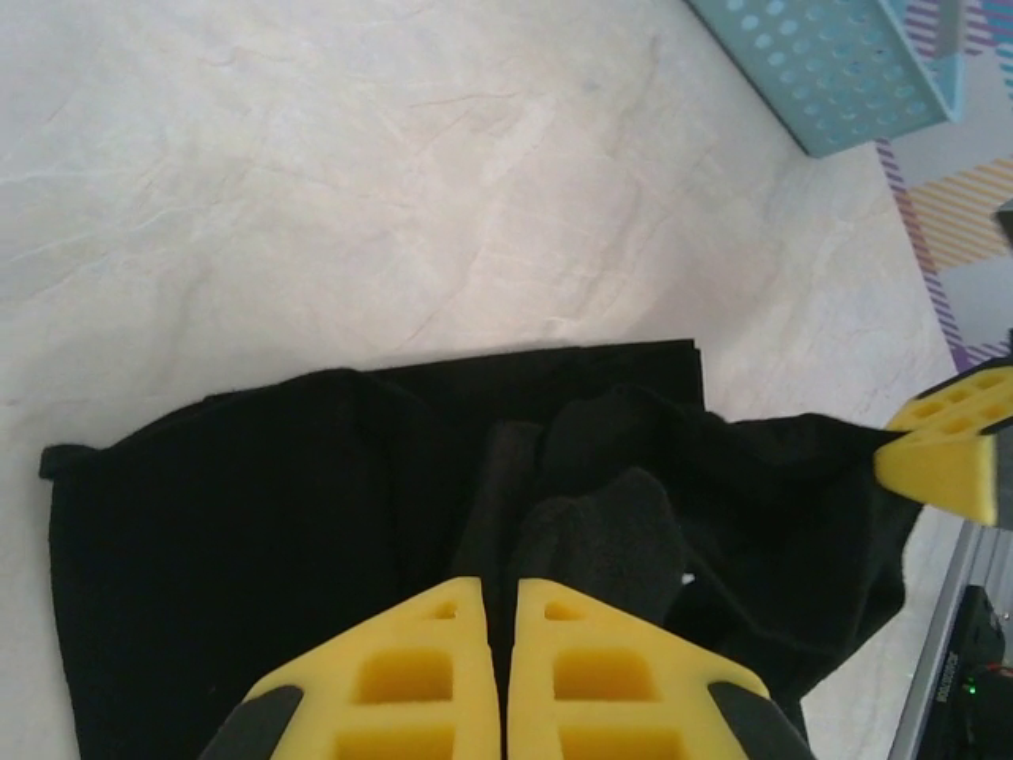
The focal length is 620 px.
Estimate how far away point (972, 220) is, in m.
0.556
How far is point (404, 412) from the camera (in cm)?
20.8
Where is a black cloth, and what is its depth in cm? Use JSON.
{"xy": [273, 515], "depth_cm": 18.1}
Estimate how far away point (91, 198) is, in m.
0.168
